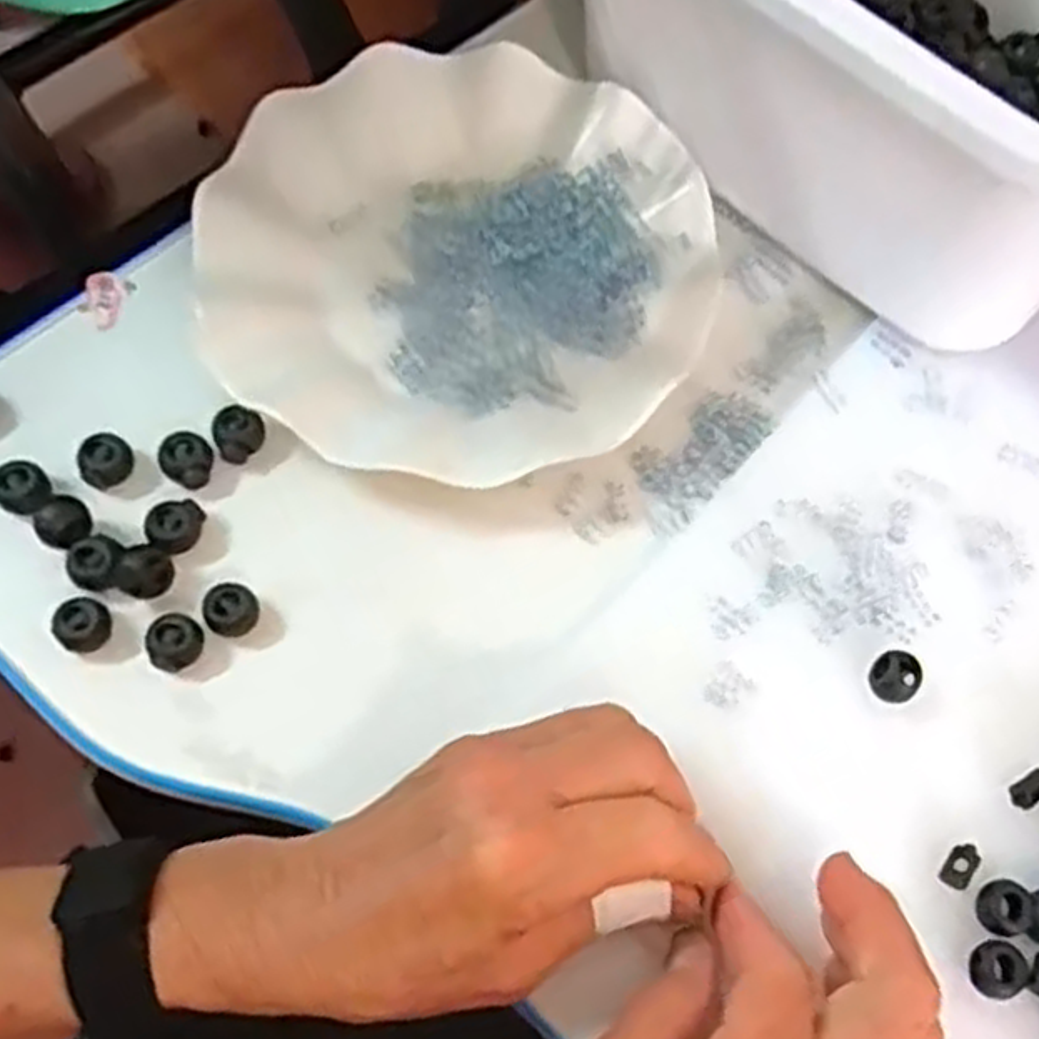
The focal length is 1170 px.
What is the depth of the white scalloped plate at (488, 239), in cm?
42.8
